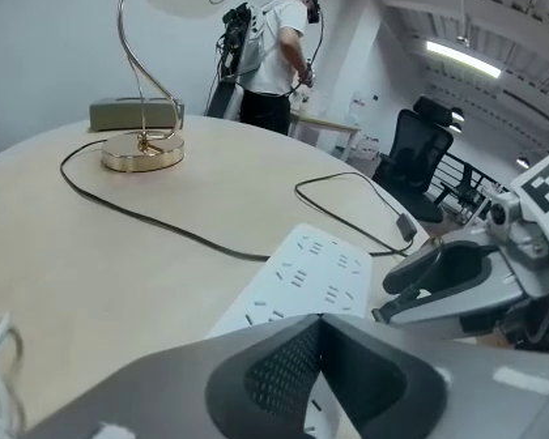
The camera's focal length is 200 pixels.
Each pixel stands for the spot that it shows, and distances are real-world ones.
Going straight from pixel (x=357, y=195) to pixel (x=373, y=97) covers 323.1 centimeters.
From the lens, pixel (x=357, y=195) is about 36.9 centimeters away.
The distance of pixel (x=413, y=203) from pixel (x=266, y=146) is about 100.9 centimeters.
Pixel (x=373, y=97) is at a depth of 258.6 centimeters.
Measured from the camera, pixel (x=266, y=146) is 50.0 centimeters away.
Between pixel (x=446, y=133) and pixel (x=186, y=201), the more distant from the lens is pixel (x=446, y=133).
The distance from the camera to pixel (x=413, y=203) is 100.7 centimeters.
